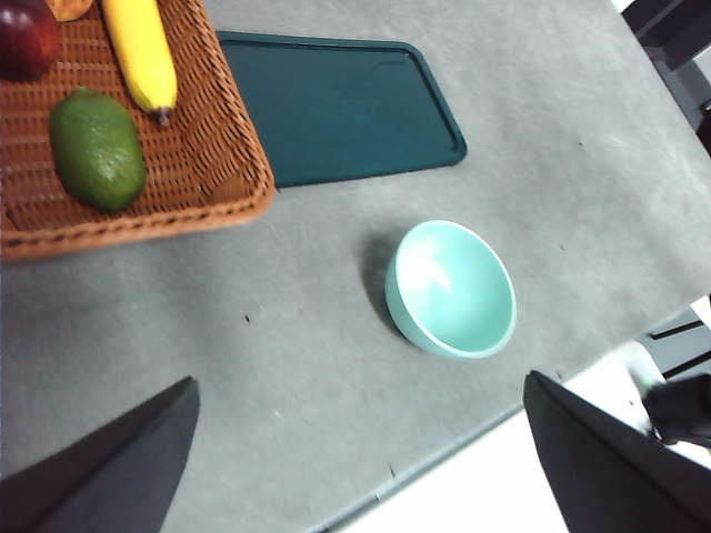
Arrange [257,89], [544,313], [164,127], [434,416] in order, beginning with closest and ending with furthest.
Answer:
1. [164,127]
2. [434,416]
3. [257,89]
4. [544,313]

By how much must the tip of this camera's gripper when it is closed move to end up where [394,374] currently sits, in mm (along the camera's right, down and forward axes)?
(25, 60, 299)

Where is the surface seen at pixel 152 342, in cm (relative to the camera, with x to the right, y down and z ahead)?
(-14.2, 5.1, 34.1)

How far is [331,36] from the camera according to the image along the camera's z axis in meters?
0.547

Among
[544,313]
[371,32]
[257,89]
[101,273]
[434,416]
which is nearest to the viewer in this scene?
[101,273]

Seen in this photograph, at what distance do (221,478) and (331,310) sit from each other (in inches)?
5.87

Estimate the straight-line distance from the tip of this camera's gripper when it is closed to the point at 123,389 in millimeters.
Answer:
257

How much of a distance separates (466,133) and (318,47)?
0.635ft

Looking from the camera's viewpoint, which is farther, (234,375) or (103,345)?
(234,375)

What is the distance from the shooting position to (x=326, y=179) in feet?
1.513

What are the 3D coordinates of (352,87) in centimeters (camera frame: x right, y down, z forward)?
(-1.2, -18.9, 52.8)

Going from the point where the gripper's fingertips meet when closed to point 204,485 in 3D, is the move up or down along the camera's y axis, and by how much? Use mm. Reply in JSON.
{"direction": "down", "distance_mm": 110}

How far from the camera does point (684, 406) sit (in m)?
0.503

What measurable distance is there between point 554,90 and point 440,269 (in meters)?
0.406

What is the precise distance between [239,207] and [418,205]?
8.73 inches

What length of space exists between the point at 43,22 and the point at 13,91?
0.180 ft

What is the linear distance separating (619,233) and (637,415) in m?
0.240

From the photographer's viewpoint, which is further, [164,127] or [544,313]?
[544,313]

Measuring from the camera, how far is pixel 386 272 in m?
0.459

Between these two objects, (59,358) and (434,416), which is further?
(434,416)

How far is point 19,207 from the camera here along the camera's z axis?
1.071 feet

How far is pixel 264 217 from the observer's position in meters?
0.420

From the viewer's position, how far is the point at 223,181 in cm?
37.9

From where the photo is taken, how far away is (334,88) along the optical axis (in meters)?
0.515

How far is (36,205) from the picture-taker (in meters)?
0.332

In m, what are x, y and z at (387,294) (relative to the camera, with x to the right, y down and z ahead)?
(0.020, 0.023, 0.423)

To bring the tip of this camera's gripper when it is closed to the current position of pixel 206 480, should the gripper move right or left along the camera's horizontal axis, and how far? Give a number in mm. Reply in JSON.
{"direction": "left", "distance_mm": 102}
